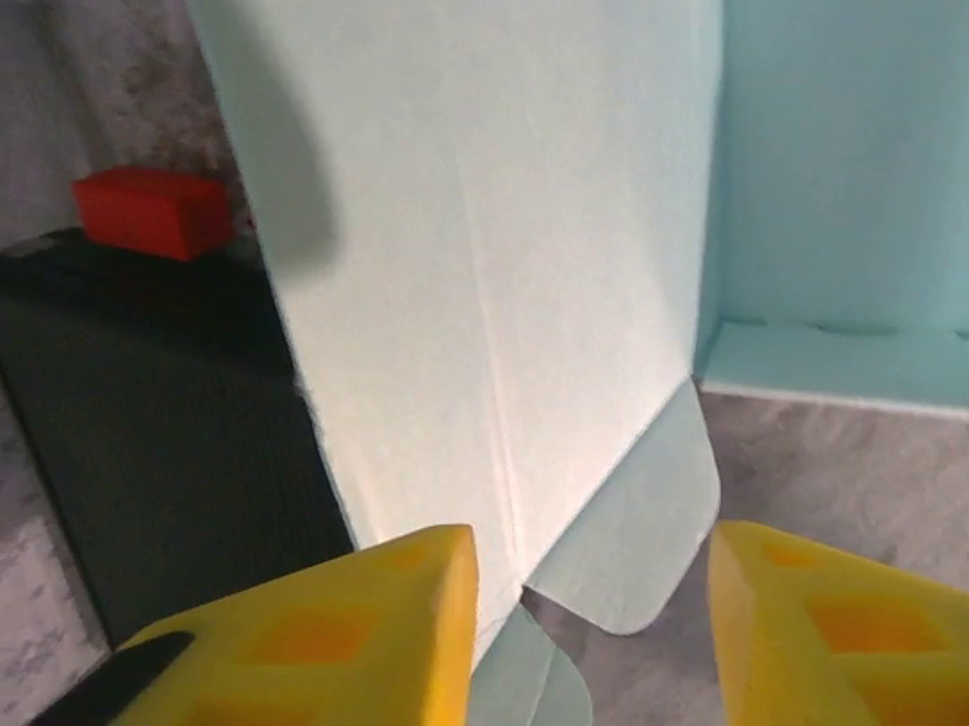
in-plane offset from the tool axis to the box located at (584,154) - 1 millimeter to the left, 35 millimeters up
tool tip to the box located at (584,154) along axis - 79 millimeters
